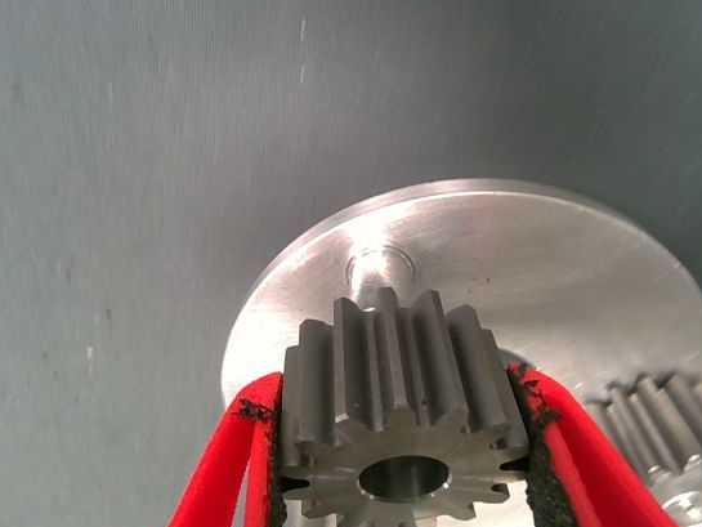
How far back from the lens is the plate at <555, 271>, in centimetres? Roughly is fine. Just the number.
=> 12
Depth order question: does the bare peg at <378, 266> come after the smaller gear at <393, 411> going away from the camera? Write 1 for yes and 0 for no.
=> 1
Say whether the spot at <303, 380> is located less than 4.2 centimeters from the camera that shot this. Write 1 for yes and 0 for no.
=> 0
